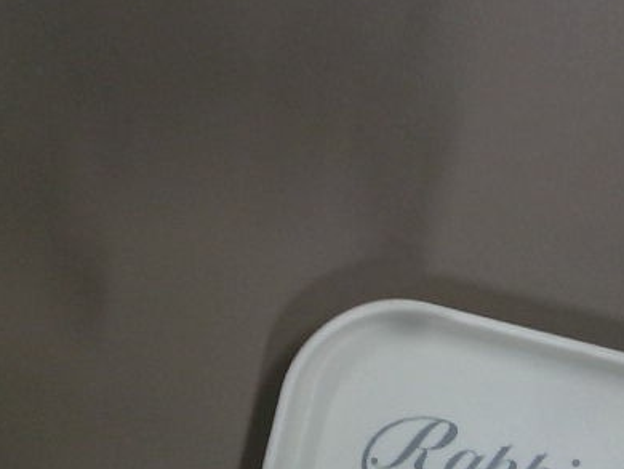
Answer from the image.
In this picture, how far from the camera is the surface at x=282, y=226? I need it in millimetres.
224 mm
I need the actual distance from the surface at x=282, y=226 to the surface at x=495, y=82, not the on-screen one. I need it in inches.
3 in
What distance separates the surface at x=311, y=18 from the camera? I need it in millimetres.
217 mm
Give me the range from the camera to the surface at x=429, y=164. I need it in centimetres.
22 cm
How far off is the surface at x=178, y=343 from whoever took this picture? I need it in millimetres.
227 mm
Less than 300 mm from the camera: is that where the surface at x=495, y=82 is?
yes
